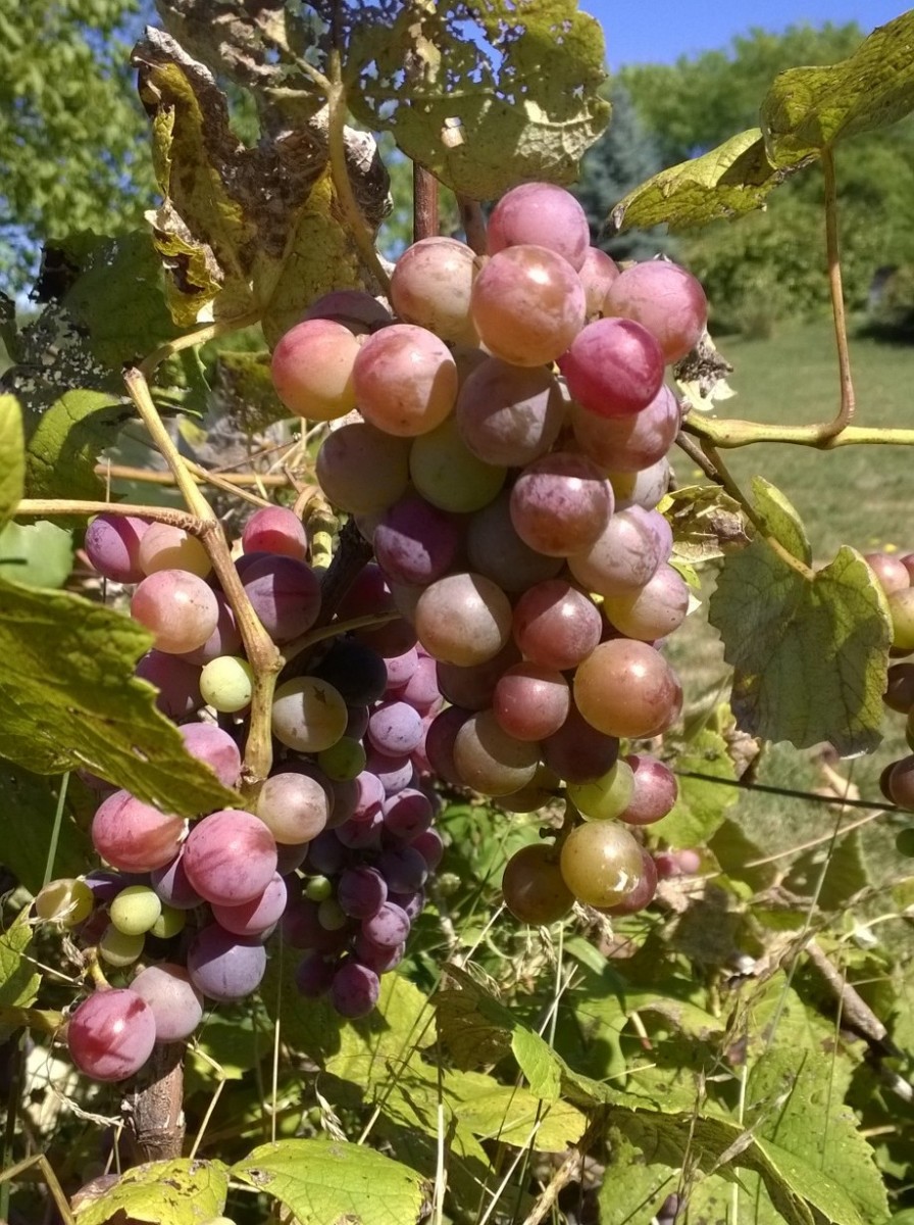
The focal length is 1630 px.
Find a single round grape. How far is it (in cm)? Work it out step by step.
Position in the image: (527, 305)
Edges: (526, 245), (529, 365)
Span in pixels = sqrt((529 - 526)**2 + (365 - 245)**2) = 120 px
Physical span ~ 2.1 cm
Depth = focal length * physical span / span in pixels = 1630 * 2.1 / 120 = 28.5 cm
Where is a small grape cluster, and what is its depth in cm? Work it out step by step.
Position in the image: (522, 515)
Edges: (504, 196), (590, 900)
Span in pixels = sqrt((590 - 504)**2 + (900 - 196)**2) = 709 px
Physical span ~ 13.2 cm
Depth = focal length * physical span / span in pixels = 1630 * 13.2 / 709 = 30.3 cm
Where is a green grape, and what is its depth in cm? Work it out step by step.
Position in the image: (453, 471)
Edges: (416, 439), (487, 503)
Span in pixels = sqrt((487 - 416)**2 + (503 - 439)**2) = 96 px
Physical span ~ 1.8 cm
Depth = focal length * physical span / span in pixels = 1630 * 1.8 / 96 = 30.6 cm
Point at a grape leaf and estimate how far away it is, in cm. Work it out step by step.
Position in the image: (802, 637)
Edges: (753, 483), (844, 754)
Span in pixels = sqrt((844 - 753)**2 + (754 - 483)**2) = 286 px
Physical span ~ 6.6 cm
Depth = focal length * physical span / span in pixels = 1630 * 6.6 / 286 = 37.6 cm
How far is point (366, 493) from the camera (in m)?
0.305
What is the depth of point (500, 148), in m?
0.323
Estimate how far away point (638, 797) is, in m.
0.341
